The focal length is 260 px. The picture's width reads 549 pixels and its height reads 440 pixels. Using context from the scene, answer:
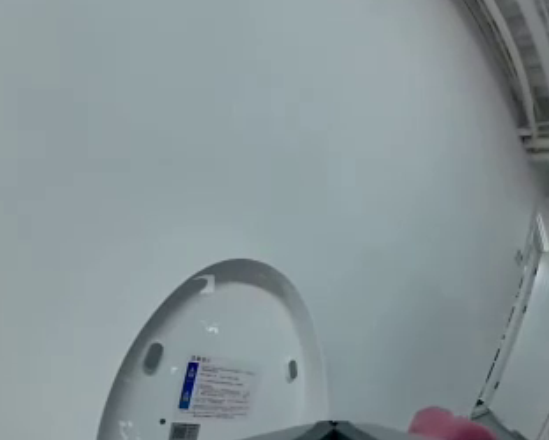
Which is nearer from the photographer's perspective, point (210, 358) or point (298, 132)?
point (210, 358)

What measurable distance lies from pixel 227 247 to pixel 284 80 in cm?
40.8

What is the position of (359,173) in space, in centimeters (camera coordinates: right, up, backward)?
(23.3, 13.8, -73.7)

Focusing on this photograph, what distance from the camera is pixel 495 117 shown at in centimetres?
122.1

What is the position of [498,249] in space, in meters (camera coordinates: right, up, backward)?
(1.380, -0.101, -1.304)

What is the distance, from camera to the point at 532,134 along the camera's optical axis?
1378 mm

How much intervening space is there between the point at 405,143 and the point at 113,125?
79.8 centimetres

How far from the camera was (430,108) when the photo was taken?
0.900 metres

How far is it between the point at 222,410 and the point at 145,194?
40.9cm

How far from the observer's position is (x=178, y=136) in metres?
0.529

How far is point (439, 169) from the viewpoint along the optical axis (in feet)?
3.062

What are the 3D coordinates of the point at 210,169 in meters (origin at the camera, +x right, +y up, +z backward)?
(-0.128, 0.102, -0.556)

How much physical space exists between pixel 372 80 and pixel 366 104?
89 millimetres

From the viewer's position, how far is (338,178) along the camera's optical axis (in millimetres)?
702

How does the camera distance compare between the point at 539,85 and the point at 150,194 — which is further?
the point at 539,85

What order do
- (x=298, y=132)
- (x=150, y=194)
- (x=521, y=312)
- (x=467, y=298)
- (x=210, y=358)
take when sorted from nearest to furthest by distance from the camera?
(x=210, y=358)
(x=150, y=194)
(x=298, y=132)
(x=467, y=298)
(x=521, y=312)

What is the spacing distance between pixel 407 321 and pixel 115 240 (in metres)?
0.949

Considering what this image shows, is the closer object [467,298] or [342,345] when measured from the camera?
[342,345]

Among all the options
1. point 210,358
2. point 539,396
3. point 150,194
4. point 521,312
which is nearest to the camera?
point 210,358

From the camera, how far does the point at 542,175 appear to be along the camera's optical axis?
1.776 m

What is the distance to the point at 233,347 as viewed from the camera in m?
0.413

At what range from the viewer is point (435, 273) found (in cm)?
94.6

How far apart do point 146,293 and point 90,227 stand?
154mm
